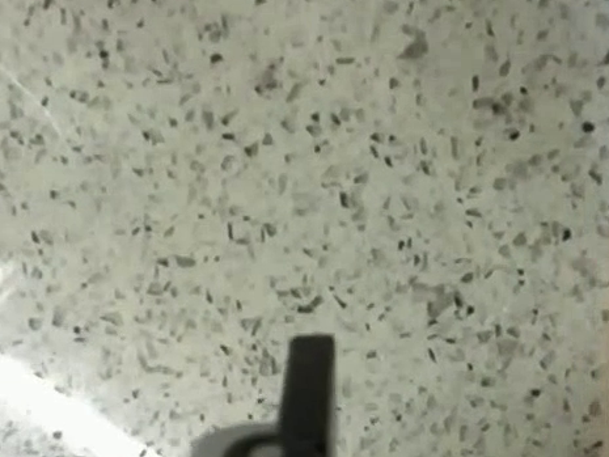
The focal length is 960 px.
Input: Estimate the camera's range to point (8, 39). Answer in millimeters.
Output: 243mm
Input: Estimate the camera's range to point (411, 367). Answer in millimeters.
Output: 239mm
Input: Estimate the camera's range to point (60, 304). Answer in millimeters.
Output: 249mm
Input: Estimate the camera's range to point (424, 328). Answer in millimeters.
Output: 238mm
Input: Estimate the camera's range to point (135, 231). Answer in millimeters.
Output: 244mm
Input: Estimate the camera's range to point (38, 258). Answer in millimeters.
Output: 248mm
